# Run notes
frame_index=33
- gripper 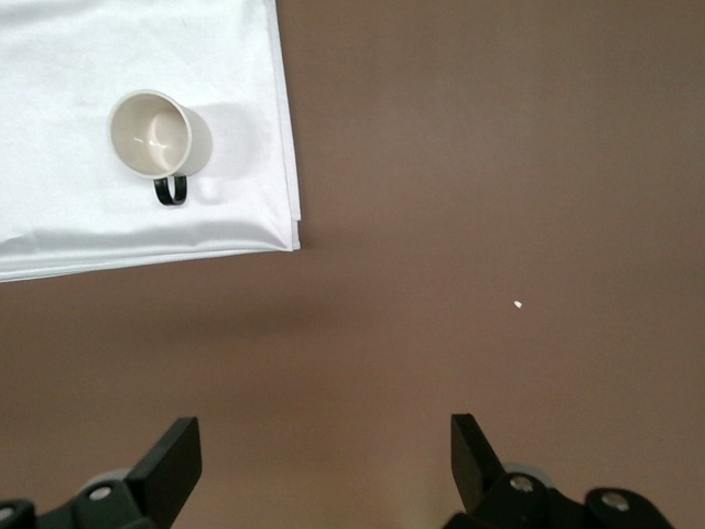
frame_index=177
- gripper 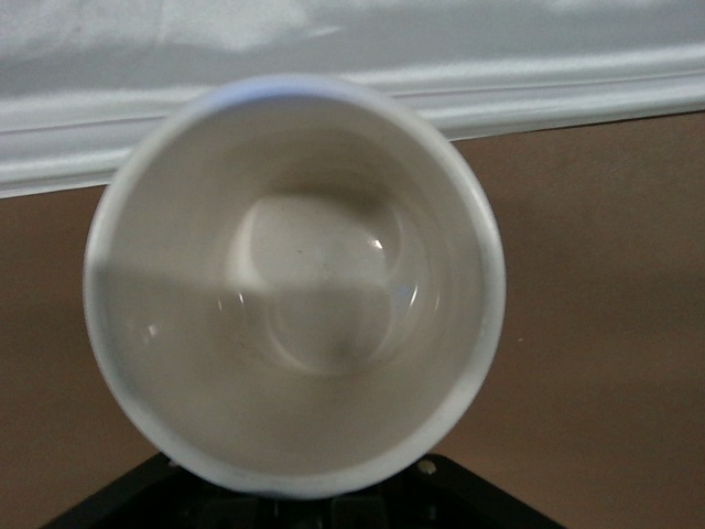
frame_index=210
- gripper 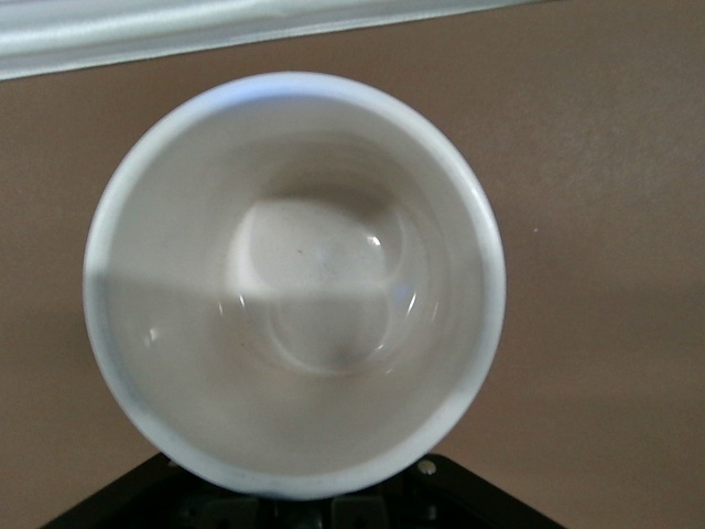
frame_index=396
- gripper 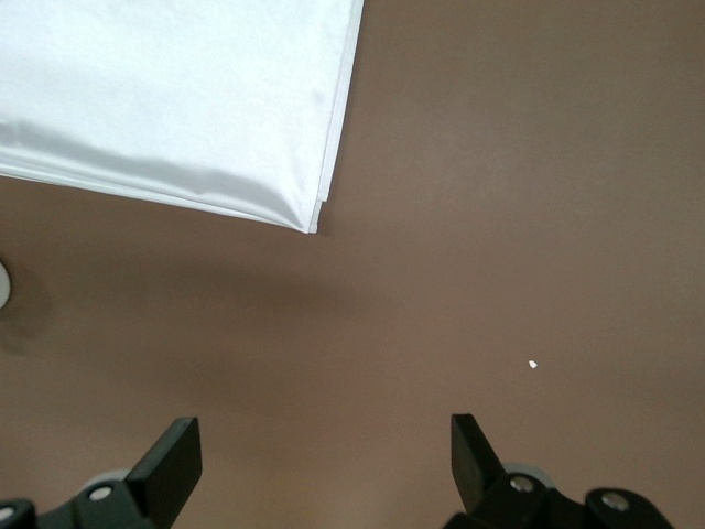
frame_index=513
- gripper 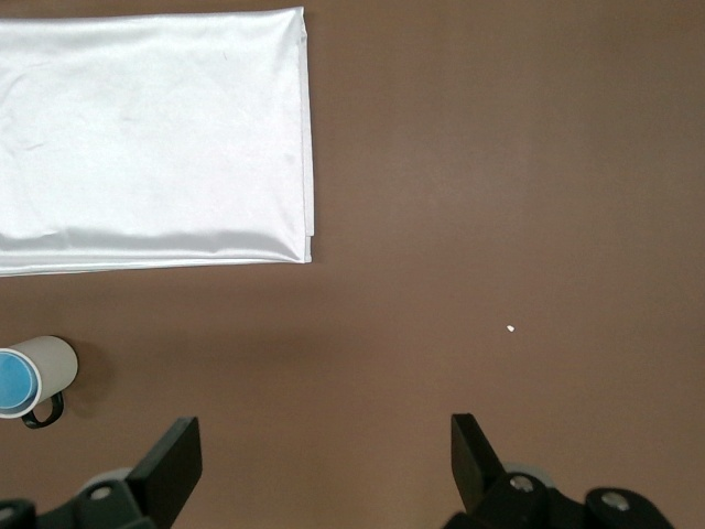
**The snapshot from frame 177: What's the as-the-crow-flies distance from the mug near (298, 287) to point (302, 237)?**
21 mm

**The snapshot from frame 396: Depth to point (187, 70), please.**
468 mm

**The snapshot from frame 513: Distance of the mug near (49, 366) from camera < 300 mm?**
no

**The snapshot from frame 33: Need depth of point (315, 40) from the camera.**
527 mm

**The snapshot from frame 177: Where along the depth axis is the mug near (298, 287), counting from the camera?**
182 mm

